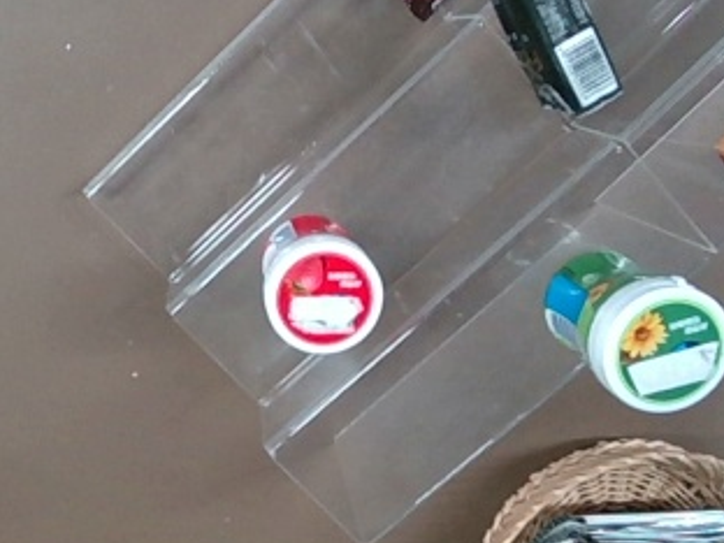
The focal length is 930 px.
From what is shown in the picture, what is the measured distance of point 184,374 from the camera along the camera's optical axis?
584 mm

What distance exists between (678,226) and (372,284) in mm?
229

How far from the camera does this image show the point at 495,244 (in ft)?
1.888

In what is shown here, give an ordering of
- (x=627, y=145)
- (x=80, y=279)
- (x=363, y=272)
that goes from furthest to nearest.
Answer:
(x=80, y=279) > (x=627, y=145) > (x=363, y=272)

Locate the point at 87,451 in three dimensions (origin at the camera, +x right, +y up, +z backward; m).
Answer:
(-0.180, -0.118, -0.587)

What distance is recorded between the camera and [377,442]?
57.4 centimetres

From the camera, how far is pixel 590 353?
0.388 meters

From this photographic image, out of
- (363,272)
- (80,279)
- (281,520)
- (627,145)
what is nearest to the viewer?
(363,272)

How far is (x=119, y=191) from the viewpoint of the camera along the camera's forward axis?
549 millimetres

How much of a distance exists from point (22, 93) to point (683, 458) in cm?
46.9

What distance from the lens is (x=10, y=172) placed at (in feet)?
1.767

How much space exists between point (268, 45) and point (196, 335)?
18.0 centimetres

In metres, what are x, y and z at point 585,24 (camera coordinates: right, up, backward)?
(0.098, 0.109, -0.427)

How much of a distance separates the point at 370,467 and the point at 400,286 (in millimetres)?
114

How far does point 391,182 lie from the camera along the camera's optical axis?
574 mm

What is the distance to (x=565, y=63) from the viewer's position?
1.400 feet

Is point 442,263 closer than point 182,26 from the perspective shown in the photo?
No

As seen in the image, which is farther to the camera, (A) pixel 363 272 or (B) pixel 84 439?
(B) pixel 84 439

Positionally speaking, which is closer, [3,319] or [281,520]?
[3,319]

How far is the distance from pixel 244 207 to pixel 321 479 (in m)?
0.183

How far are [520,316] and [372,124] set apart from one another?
14.5 cm

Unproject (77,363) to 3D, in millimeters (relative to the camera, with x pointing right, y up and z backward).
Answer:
(-181, -58, -571)

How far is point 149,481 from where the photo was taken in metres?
0.598
